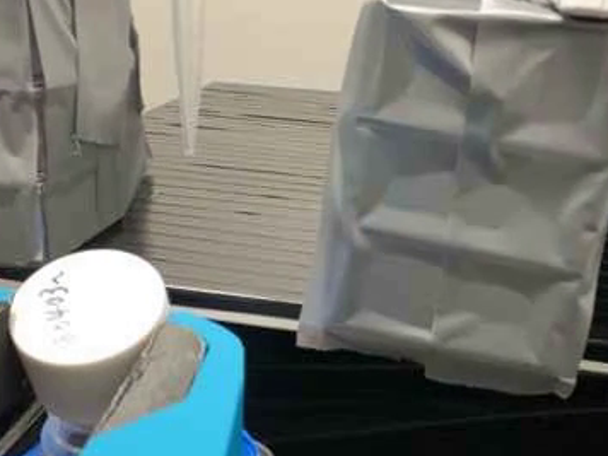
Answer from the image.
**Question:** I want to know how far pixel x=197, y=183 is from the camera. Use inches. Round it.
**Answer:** 17in

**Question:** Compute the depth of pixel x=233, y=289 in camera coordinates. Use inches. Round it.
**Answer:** 12in

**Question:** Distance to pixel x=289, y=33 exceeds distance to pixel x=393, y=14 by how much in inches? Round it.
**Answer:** 21in

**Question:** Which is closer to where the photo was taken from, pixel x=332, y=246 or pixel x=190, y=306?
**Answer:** pixel x=332, y=246

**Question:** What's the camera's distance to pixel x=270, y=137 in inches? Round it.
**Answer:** 22in

